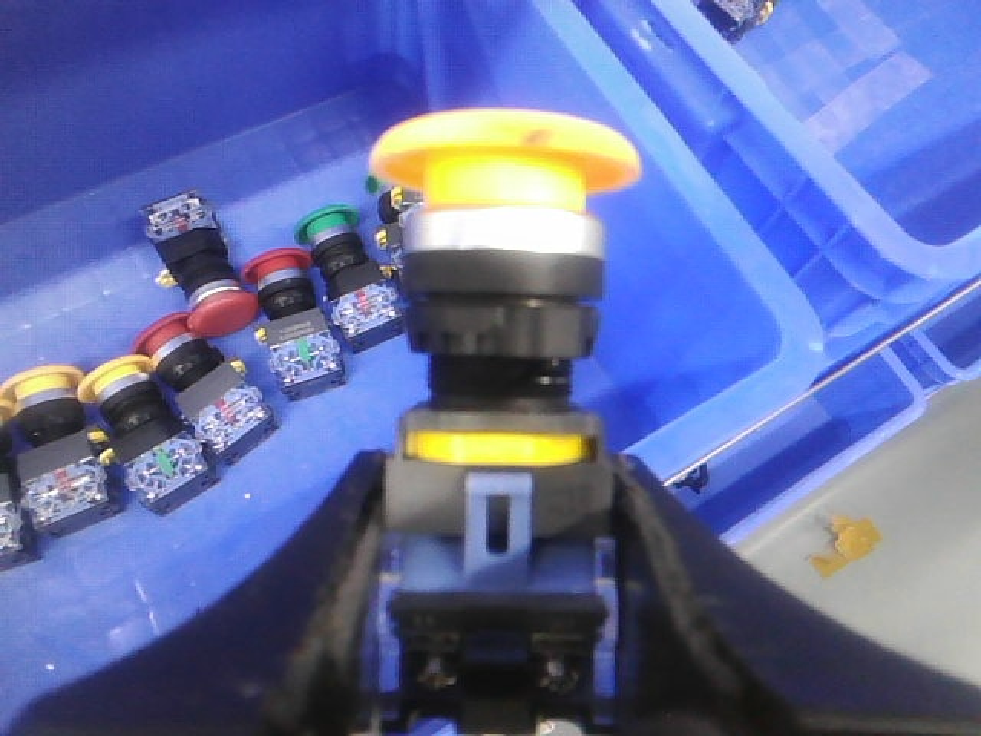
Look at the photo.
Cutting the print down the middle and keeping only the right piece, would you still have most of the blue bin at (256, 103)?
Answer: no
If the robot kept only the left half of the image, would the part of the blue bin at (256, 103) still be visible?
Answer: yes
